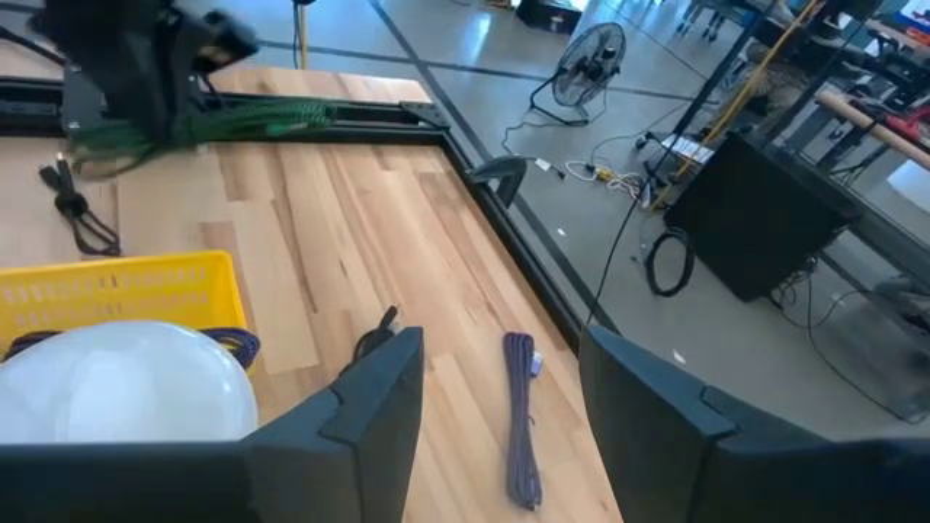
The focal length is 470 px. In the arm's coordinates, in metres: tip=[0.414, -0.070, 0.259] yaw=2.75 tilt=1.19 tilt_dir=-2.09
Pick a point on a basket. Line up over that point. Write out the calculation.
Basket: pixel (176, 288)
Going straight down, the gripper lands: below the image
Offset right in the image ≈ -0.166 m
Offset up in the image ≈ 0.182 m
Image right, in the arm's axes = (cos(yaw), sin(yaw)) = (cos(2.75), sin(2.75)) = (-0.924, 0.382)
Image up, in the arm's axes = (-sin(yaw), cos(yaw)) = (-0.382, -0.924)
Move = offset right × image right + offset up × image up = -0.166 × (-0.924, 0.382) + 0.182 × (-0.382, -0.924) = (0.084, -0.232) m
New position = tip + move = (0.414, -0.070) + (0.084, -0.232) = (0.498, -0.302) m
Distance to move = √(0.084² + (-0.232)²) = 0.247 m
Lined up before moving (within 0.02 m)? 0.247 ≥ 0.02, so no
